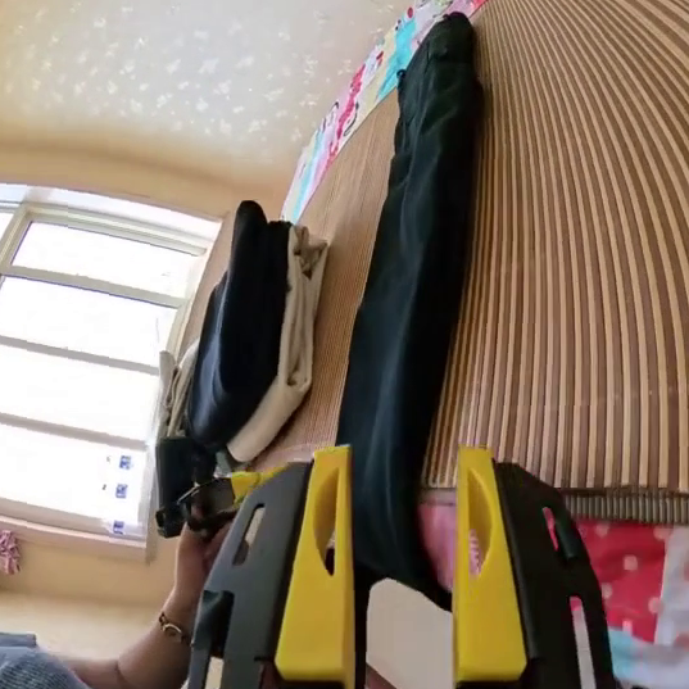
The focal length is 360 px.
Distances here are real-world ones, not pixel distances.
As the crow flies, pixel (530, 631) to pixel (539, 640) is 0.3 centimetres.
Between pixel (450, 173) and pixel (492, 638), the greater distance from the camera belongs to pixel (450, 173).
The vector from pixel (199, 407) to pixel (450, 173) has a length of 71.3 centimetres.
